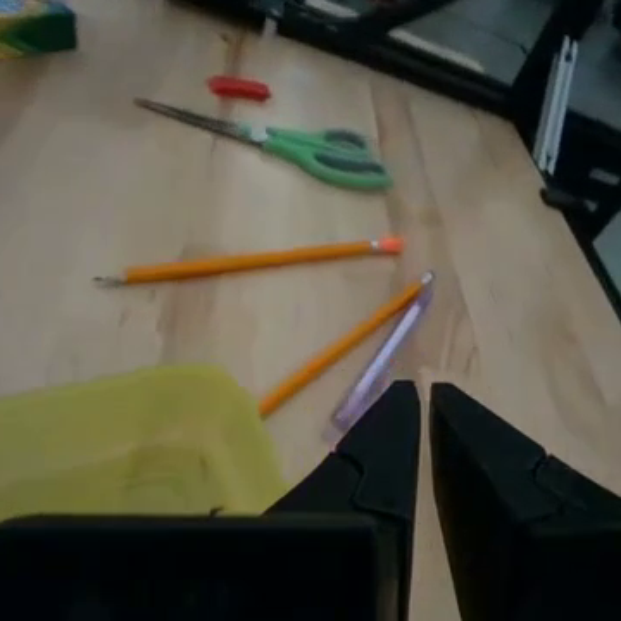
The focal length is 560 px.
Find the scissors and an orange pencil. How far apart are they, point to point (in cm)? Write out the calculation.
Scissors: at (332, 154), depth ≈ 43.2 cm
Orange pencil: at (213, 266), depth ≈ 30.7 cm
Difference in the image plane ≈ 11.2 cm
Depth difference = 43.2 − 30.7 = 12.5 cm
Total distance = √(difference in the image plane² + depth difference²) = √(11.2² + 12.5²) = 16.8 cm
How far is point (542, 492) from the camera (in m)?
0.064
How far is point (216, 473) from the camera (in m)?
0.229
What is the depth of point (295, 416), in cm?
26.5
